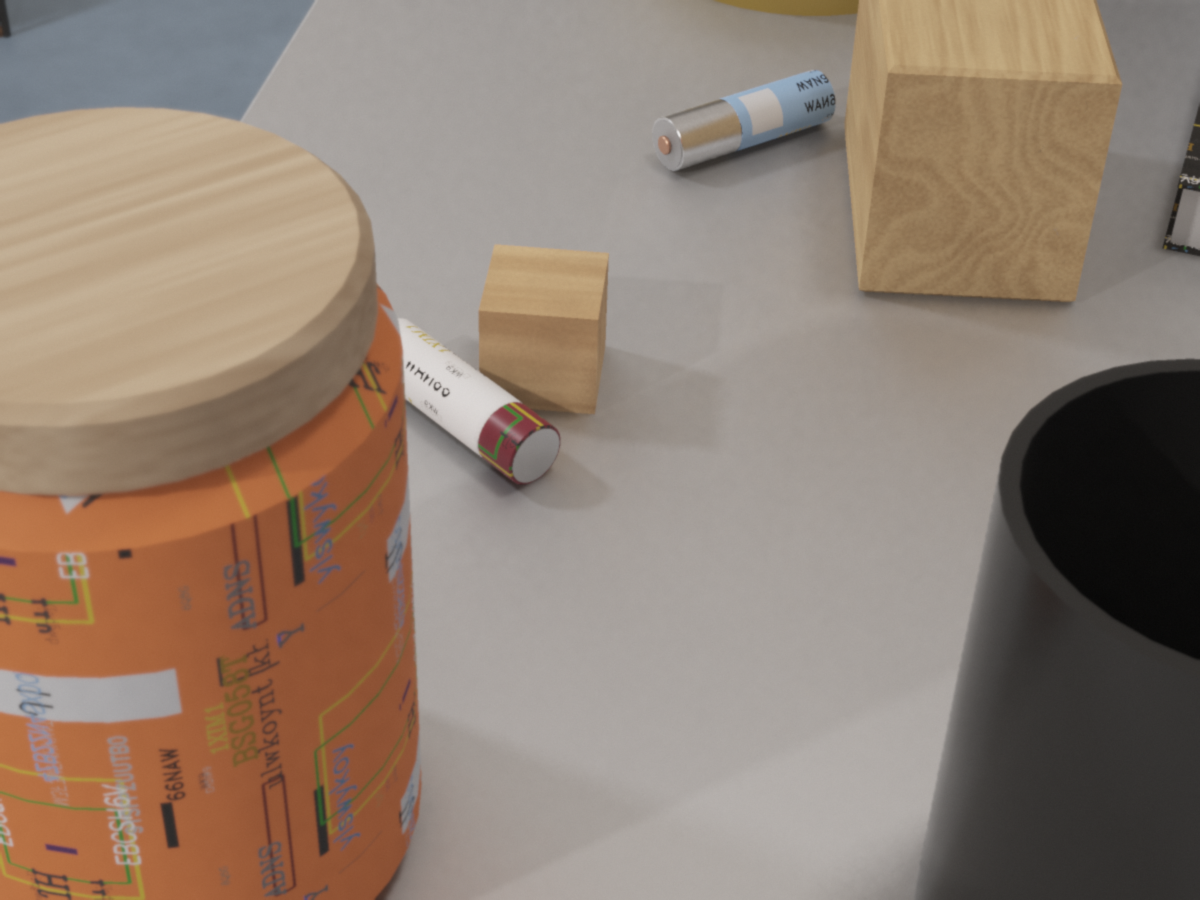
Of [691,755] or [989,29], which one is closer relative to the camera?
[691,755]

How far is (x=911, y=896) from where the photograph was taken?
34.2 centimetres

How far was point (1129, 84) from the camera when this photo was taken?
564mm

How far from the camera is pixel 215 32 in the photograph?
6.615 ft

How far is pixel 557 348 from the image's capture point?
431 millimetres

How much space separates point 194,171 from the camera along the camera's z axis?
28.9 centimetres

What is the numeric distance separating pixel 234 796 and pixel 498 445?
0.139 meters

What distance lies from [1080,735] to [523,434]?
168 mm

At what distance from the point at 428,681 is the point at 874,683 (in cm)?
8.4

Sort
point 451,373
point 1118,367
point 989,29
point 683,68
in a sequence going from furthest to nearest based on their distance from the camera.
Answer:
point 683,68
point 989,29
point 451,373
point 1118,367

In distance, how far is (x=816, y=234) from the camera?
19.68 inches

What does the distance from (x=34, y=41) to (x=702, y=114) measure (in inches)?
63.76

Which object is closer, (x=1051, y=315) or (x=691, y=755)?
(x=691, y=755)

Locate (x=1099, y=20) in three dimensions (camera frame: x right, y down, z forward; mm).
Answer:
(115, -99, 461)

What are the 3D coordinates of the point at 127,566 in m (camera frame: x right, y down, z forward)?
(-0.061, 0.015, 0.258)

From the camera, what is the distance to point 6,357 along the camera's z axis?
9.99 inches

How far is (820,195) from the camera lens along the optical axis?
51.4 centimetres
